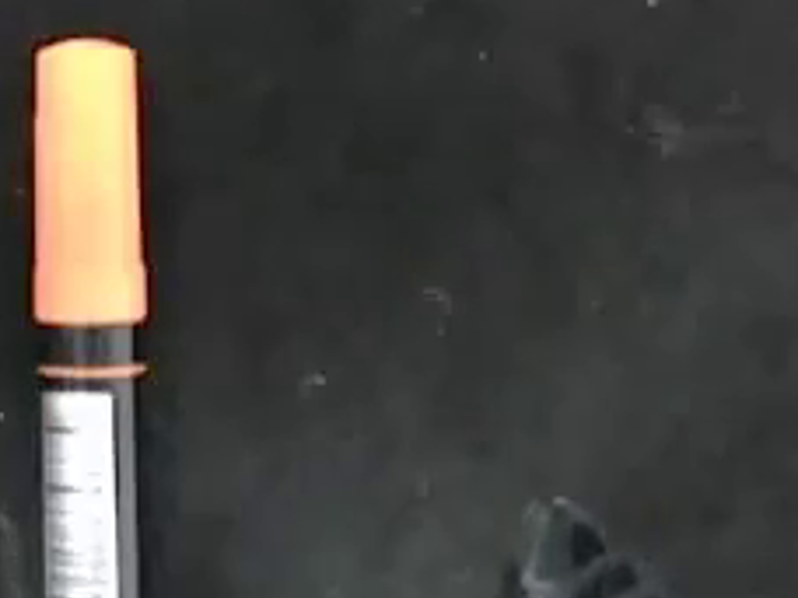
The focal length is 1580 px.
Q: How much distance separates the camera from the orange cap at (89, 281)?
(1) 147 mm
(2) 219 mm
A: (1)
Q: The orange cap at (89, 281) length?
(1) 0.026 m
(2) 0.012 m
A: (1)
